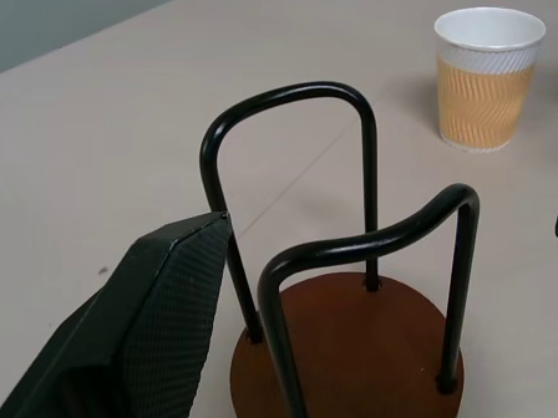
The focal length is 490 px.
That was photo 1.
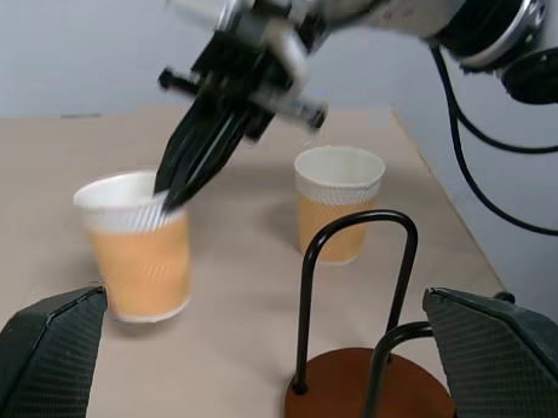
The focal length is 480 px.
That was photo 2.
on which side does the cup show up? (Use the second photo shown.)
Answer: left
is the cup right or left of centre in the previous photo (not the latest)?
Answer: right
